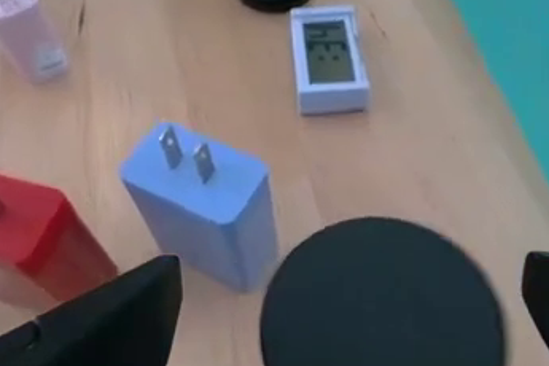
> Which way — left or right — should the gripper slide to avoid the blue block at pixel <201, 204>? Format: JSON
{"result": "right"}
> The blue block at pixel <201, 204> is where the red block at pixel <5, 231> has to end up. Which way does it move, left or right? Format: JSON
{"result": "right"}
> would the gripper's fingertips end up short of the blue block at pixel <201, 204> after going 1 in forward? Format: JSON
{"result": true}
